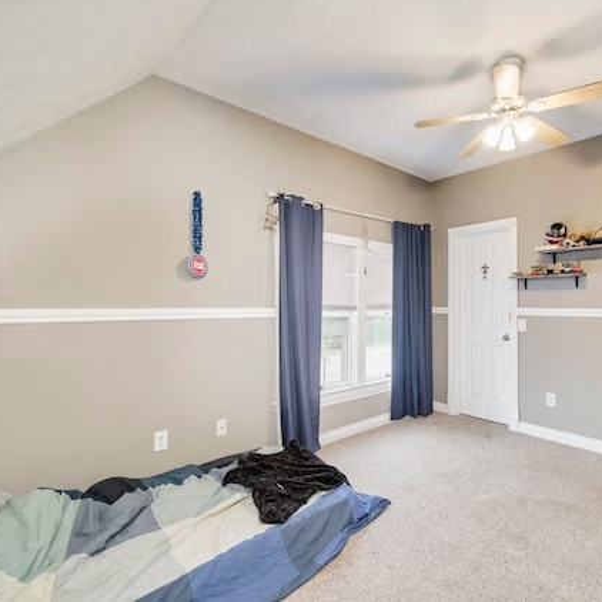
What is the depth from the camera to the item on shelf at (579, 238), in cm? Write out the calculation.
Edge pixels: (562, 241), (591, 237)
True span across the line of sight ≈ 25.2 cm
Span in the image = sqrt((591 - 562)^2 + (241 - 237)^2) = 29 px
Focal length ≈ 370 px
Distance from the camera = focal length * true span / span in the image = 370 * 25.2 / 29 = 321.5 cm
